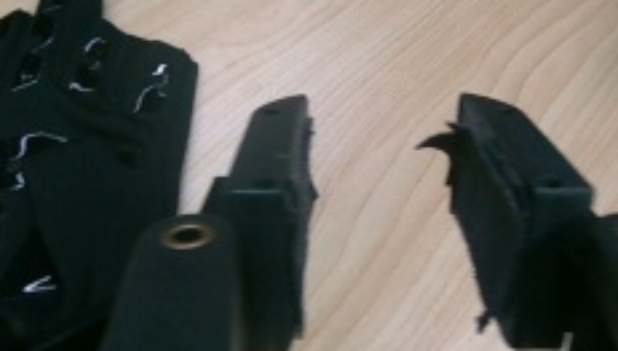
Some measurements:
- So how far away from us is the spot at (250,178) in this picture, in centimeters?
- around 8.5 centimeters
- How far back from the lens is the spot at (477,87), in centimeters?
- around 30.8 centimeters
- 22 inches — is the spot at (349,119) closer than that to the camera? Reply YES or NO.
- YES
